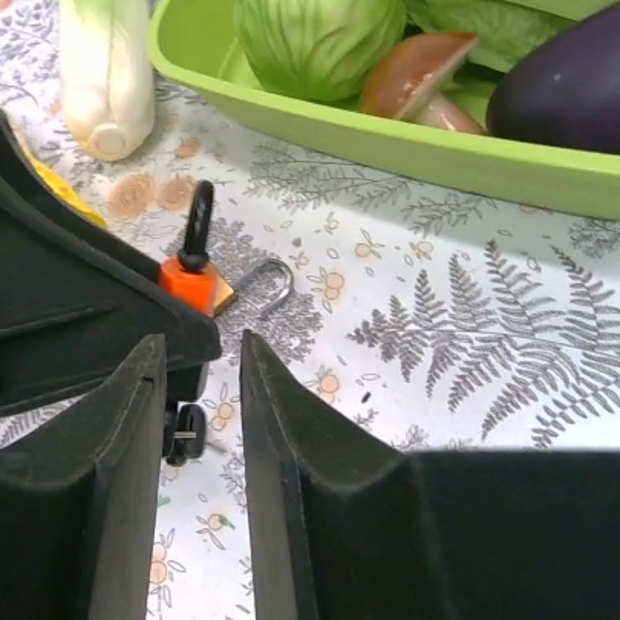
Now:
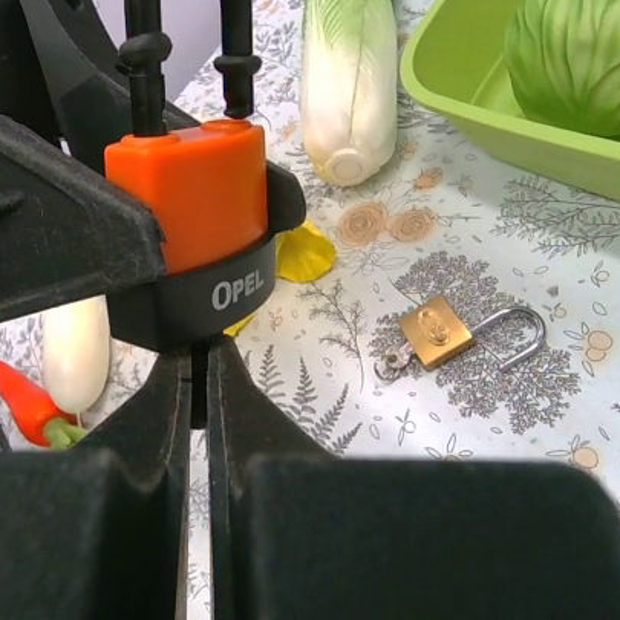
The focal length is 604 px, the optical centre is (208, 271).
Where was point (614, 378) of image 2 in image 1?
[346, 312]
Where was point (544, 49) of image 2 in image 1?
[264, 23]
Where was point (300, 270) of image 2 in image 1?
hidden
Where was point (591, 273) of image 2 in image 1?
[325, 223]
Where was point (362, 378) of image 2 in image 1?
hidden
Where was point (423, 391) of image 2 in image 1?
hidden
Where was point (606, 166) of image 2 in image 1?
[321, 127]
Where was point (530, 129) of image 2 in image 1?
[257, 97]
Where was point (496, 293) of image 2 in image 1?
[252, 249]
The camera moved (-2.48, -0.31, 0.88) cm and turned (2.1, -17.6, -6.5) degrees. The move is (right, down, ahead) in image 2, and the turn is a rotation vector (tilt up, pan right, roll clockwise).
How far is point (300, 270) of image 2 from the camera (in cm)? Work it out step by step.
Same point in image 1: hidden, so can't triangulate
Depth by eye ≈ 44.6 cm
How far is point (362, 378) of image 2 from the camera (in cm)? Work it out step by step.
Same point in image 1: hidden, so can't triangulate
Depth by eye ≈ 37.0 cm
